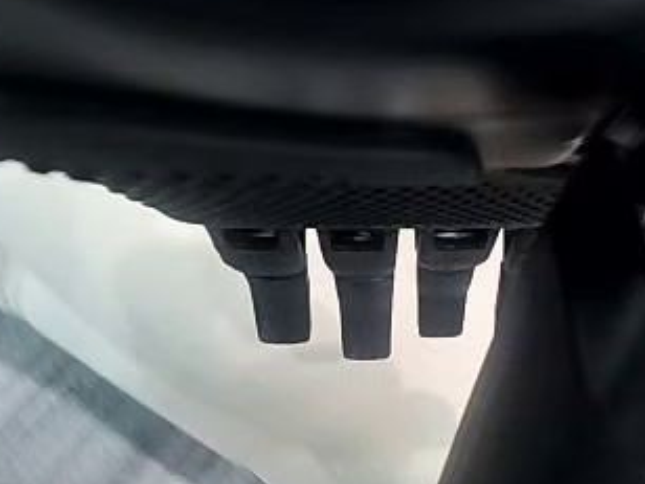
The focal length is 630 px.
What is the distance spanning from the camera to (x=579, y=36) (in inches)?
2.02

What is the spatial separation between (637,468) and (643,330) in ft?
0.045

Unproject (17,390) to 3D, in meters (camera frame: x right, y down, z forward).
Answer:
(-0.273, 0.138, 0.630)

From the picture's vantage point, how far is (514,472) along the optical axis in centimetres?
6.9

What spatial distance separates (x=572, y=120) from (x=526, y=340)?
2.4 cm

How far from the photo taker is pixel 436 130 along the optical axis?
0.063 meters

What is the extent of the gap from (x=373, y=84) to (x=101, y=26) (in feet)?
0.074

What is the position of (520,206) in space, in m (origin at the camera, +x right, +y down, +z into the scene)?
(0.027, -0.005, 0.083)

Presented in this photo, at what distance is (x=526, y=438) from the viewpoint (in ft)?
0.219

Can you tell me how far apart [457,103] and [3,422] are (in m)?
0.657

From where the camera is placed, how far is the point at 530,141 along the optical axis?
2.58 inches

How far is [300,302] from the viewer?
0.159 meters

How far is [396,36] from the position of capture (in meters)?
0.054

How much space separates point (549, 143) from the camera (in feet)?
0.217

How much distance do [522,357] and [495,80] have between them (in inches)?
1.22

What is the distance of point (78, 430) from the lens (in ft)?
2.050

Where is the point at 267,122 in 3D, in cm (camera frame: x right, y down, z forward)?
(-0.5, -1.1, 6.4)
